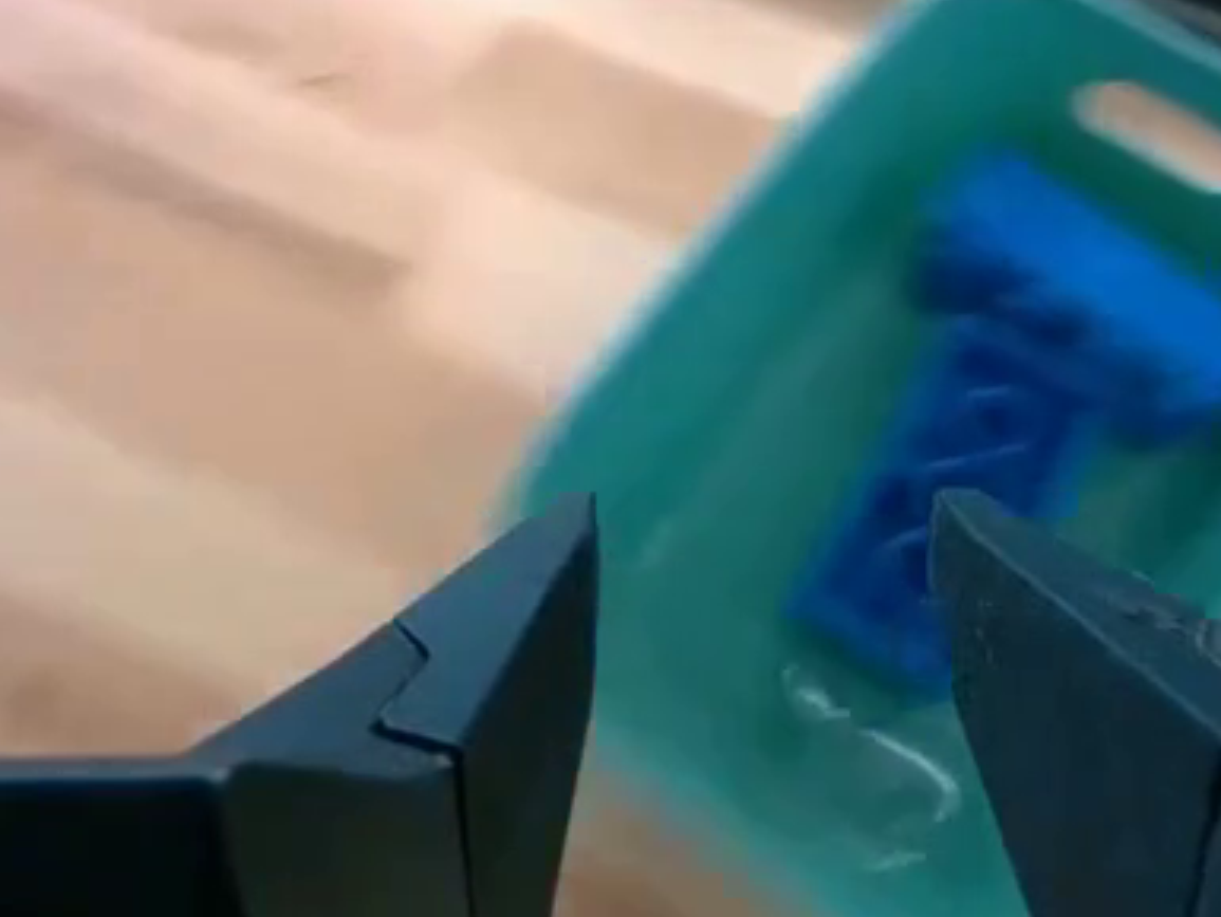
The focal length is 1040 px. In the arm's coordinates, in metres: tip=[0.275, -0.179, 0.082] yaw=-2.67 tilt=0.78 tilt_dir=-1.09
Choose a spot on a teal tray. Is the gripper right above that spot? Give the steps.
Teal tray: pixel (1016, 442)
Spot straight below the gripper: (755, 674)
Error right in the picture ≈ 0.049 m
Error up in the picture ≈ 0.038 m
Picture right, in the arm's axes = (cos(yaw), sin(yaw)) = (cos(-2.67), sin(-2.67)) = (-0.891, -0.454)
Picture up, in the arm's axes = (-sin(yaw), cos(yaw)) = (0.454, -0.891)
Move = error right × picture right + error up × picture up = 0.049 × (-0.891, -0.454) + 0.038 × (0.454, -0.891) = (-0.026, -0.056) m
Goal = tip + move = (0.275, -0.179) + (-0.026, -0.056) = (0.249, -0.235) m
Distance to move = √((-0.026)² + (-0.056)²) = 0.062 m
Lined up (within 0.02 m)? 0.062 ≥ 0.02, so no
